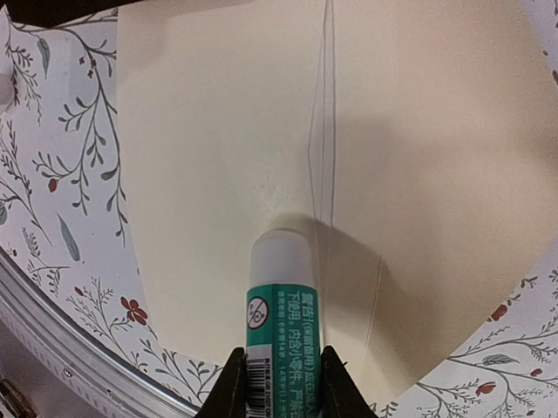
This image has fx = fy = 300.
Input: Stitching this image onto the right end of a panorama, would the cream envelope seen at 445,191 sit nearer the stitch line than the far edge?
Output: No.
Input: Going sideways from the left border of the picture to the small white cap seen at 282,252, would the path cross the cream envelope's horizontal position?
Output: No.
